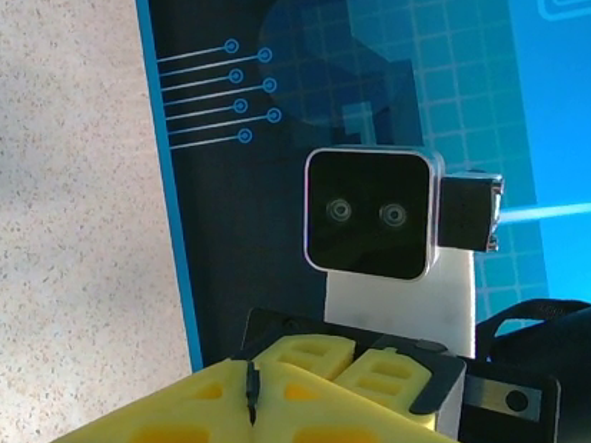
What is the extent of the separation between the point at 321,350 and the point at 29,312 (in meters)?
0.268

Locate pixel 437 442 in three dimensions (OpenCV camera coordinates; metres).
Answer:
(0.016, 0.026, 0.068)

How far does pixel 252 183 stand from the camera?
68.5 cm

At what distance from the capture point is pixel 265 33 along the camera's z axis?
2.179 ft

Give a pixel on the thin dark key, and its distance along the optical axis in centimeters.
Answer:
(249,387), 8.0 centimeters

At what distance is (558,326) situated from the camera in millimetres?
241

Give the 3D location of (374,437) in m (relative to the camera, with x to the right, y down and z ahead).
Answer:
(0.009, 0.026, 0.071)

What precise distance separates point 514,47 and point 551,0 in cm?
6.2

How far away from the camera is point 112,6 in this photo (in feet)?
1.780

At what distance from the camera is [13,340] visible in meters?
0.336

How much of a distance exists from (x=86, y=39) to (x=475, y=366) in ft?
1.440

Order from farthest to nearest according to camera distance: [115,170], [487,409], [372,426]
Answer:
[115,170]
[487,409]
[372,426]

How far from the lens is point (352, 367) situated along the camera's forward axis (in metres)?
0.148

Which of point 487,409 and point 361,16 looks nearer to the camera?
point 487,409

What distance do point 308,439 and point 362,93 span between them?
61.6cm

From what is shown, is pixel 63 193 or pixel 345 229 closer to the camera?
pixel 345 229

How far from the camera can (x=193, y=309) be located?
0.709 metres

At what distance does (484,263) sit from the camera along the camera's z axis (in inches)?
25.79
